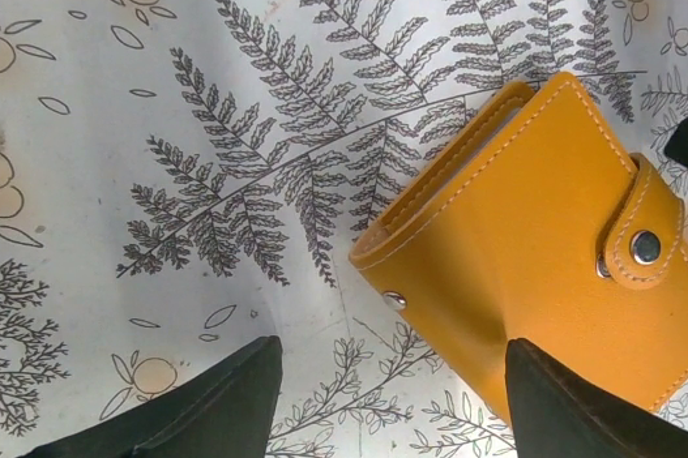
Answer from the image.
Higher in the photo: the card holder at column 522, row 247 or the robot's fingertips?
In the photo, the card holder at column 522, row 247 appears higher than the robot's fingertips.
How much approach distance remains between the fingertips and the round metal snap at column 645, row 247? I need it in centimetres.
Approx. 2.7 cm.
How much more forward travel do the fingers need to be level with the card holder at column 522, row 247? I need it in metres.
0.023 m more.
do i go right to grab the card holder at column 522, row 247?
yes
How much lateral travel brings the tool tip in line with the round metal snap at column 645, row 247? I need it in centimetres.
7.1 cm right, more or less.
